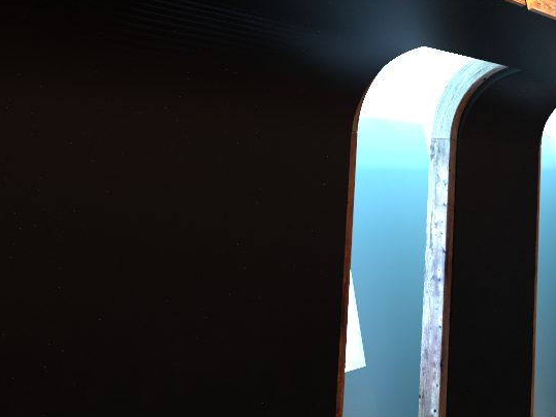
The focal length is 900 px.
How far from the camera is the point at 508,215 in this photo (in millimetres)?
7775

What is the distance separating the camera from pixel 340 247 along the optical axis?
590 cm

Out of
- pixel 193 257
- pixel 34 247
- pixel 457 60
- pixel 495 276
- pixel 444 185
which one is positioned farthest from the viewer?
pixel 457 60

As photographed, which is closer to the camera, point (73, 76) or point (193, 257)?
point (73, 76)

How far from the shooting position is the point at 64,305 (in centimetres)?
429

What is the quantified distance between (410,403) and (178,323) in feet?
12.1

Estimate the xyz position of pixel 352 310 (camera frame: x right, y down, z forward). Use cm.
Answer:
(62, 82, 768)

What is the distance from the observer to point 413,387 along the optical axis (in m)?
8.07

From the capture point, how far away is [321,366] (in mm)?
5846

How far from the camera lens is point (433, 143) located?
23.1ft

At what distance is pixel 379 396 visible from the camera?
7670 mm

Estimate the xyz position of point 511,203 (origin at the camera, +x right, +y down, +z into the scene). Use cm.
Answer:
(202, -3, 781)

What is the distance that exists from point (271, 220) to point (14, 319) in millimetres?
1689

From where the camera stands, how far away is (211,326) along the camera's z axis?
5.05 m

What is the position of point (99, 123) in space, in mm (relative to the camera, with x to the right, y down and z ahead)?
(-831, -402, 4316)

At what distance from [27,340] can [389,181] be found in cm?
478

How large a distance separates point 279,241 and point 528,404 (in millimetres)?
3982

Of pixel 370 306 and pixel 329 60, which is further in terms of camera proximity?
pixel 370 306

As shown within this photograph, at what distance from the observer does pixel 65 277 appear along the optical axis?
428cm

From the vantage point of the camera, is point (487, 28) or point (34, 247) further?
point (487, 28)

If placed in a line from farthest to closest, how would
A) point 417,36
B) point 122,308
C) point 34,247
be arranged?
1. point 417,36
2. point 122,308
3. point 34,247

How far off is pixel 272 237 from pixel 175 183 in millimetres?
858

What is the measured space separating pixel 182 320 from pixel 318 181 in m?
1.29
